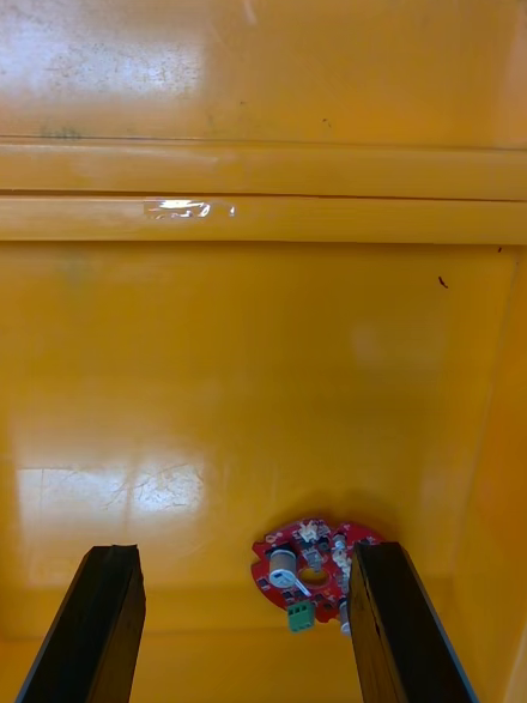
camera to the point at (211, 556) distance pls
Report lengths in cm. It's about 29.7cm away.
Next, the distance between the point at (431, 492) and the point at (370, 169). Report lengths in cm. 20.9cm or so.
Find the depth of the point at (370, 169). Report lengths in cm. 15.8cm or so.
Compute the depth of the point at (186, 171) in camera coordinates. Report lengths in cm. 15.4cm or so.
Compute the norm of the vector from the point at (273, 323) to the point at (211, 556). Report lengths in cm. That's roughly 15.7cm.
What is the depth separation between the point at (273, 323) and the point at (431, 492), the farther of the two (cm)? Just about 4.7cm.
